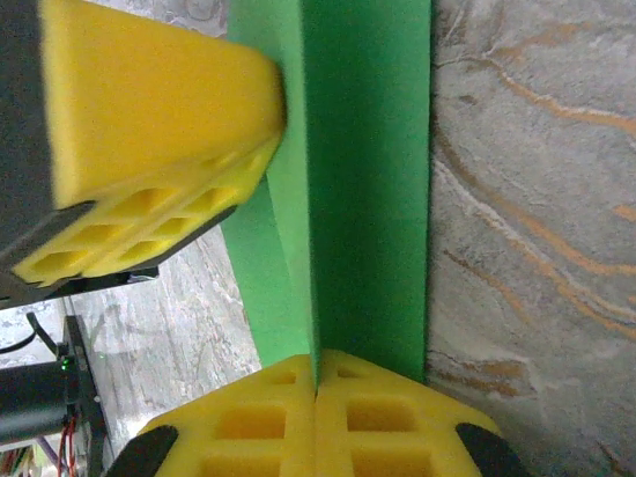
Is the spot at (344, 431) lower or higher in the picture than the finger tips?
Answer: lower
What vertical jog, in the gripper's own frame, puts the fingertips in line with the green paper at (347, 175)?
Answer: up: 38mm
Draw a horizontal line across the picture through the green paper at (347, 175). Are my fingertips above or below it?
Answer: below
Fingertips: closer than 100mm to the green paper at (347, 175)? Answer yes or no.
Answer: yes
